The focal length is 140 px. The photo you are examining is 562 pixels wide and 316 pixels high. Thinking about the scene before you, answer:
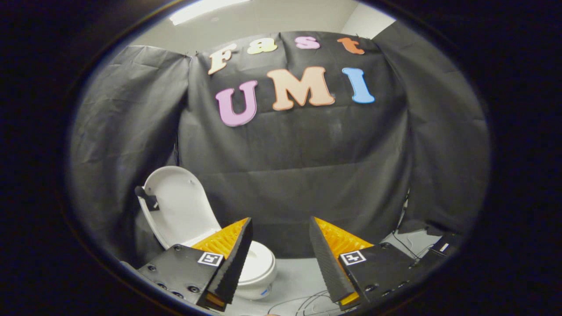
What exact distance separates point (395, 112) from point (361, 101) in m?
0.27

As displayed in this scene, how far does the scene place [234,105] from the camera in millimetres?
766

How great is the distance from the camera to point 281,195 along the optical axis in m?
0.77

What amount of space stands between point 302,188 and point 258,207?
285 millimetres

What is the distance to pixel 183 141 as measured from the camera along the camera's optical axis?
0.80 meters

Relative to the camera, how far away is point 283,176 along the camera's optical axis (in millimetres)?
766

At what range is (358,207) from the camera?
0.72 metres

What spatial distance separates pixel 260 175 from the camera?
0.78 m

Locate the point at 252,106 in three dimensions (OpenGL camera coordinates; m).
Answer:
(-0.176, 0.370, -0.740)

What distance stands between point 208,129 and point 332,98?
77.3 centimetres

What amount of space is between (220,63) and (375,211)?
1542mm

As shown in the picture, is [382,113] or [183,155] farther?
[183,155]

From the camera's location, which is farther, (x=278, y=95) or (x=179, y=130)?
(x=179, y=130)

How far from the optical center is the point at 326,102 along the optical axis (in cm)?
67.0

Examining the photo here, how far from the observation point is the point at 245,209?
2.600ft

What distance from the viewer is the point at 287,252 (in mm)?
768

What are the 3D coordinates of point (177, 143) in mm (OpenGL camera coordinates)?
(-745, 163, -799)

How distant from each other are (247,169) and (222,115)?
1.380 ft

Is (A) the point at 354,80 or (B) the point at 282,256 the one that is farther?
(B) the point at 282,256

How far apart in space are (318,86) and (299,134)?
1.093 ft

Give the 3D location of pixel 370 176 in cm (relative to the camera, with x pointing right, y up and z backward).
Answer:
(49.0, -7.9, -70.9)
